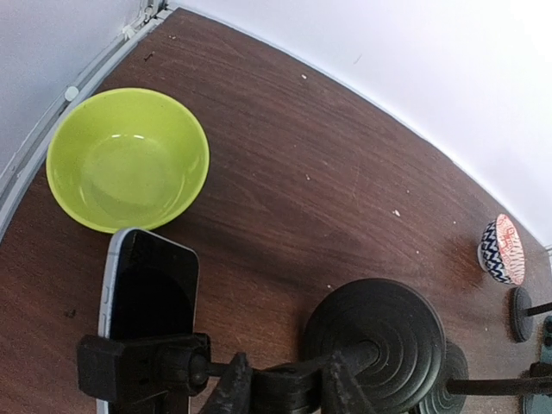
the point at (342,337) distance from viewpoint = 201 millimeters
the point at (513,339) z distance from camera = 388 millimeters
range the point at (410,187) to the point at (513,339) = 368 millimeters
